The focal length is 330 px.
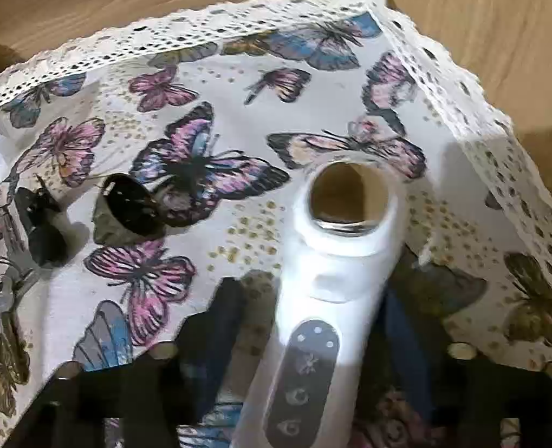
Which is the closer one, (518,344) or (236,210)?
(518,344)

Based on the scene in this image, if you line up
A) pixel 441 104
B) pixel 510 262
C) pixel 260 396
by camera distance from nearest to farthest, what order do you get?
1. pixel 260 396
2. pixel 510 262
3. pixel 441 104

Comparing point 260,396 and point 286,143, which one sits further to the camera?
point 286,143

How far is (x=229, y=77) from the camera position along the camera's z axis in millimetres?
201

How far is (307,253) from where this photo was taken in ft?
0.314

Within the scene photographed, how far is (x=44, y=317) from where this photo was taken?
0.407 ft

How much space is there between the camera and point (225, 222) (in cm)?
14.5

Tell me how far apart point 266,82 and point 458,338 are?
6.85 inches

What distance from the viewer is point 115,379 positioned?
74 millimetres

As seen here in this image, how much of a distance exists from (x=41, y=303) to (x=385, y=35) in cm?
26.0

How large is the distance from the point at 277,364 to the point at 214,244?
2.45 inches

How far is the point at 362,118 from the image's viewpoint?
173 mm

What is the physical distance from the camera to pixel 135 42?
225mm

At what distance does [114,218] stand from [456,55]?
0.580 ft

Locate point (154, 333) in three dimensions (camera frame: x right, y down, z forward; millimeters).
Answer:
(-48, 42, 120)

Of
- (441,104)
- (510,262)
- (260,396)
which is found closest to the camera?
(260,396)

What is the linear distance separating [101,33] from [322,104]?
197mm

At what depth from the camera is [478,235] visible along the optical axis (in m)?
0.125

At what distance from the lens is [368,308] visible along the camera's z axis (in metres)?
0.098

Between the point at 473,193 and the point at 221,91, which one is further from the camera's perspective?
the point at 221,91

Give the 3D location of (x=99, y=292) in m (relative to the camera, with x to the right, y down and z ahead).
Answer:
(-0.077, 0.030, 0.130)

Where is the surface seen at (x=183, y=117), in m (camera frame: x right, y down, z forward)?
(-0.055, -0.062, 0.185)

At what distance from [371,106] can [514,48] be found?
0.300 ft
